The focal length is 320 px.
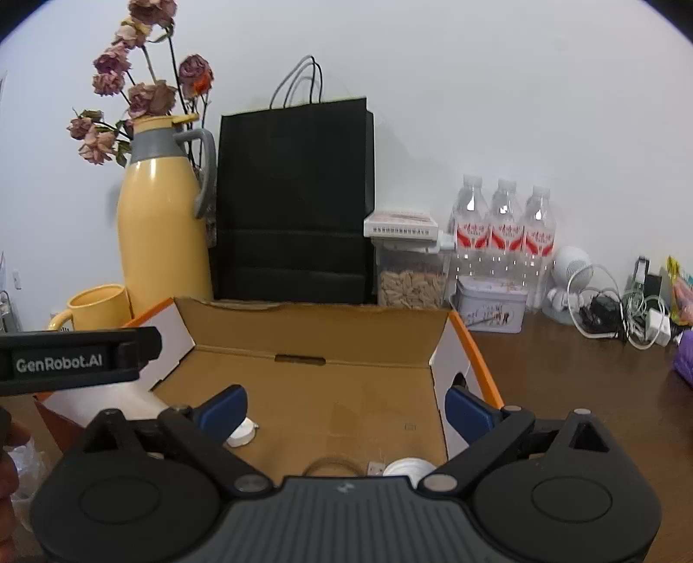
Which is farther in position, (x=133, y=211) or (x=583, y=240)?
(x=583, y=240)

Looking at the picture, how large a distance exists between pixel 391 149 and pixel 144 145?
39.7 cm

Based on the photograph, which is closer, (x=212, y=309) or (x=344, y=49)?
(x=212, y=309)

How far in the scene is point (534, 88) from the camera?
39.8 centimetres

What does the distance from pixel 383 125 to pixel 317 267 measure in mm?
277

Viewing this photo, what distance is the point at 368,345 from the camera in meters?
0.346

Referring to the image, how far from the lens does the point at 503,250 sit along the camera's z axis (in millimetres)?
479

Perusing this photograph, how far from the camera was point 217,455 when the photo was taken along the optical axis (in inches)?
2.55

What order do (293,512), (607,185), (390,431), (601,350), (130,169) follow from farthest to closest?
(607,185) → (601,350) → (130,169) → (390,431) → (293,512)

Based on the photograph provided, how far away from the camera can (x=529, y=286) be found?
0.498 meters

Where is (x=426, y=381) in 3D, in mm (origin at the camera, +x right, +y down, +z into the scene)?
(83, 72, 323)

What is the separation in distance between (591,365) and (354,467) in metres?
0.352

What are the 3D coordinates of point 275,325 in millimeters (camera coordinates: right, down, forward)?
(-80, 14, 350)

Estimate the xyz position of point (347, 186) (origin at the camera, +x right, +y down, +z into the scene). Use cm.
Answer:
(0.0, -17.7, 42.9)

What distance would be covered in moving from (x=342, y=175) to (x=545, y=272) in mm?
381

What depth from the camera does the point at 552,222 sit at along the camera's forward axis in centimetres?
45.4

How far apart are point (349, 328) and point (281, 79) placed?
490 millimetres

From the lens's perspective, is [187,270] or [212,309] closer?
[212,309]

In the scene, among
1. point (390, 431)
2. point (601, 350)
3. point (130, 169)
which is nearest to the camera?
point (390, 431)

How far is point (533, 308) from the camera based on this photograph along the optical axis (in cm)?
52.2

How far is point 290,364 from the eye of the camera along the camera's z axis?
354 mm

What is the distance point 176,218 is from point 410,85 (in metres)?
0.436

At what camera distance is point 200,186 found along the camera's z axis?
407 mm
